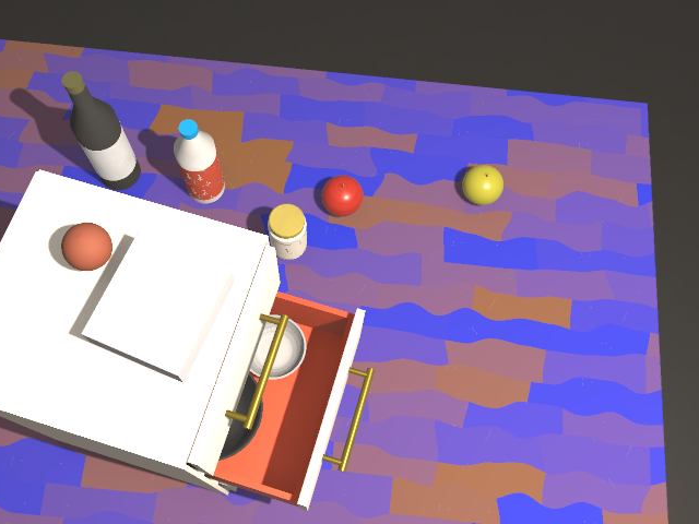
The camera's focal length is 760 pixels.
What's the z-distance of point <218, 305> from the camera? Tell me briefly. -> Around 86.1 cm.
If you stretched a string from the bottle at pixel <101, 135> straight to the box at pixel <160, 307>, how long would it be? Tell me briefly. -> I'd say 50.7 cm.
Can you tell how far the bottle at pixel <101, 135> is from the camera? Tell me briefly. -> About 122.5 cm from the camera.
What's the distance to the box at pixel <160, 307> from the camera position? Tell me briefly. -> That's 83.4 cm.
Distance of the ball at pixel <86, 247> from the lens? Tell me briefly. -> 84.1 cm from the camera.
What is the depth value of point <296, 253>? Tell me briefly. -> 133.9 cm or so.
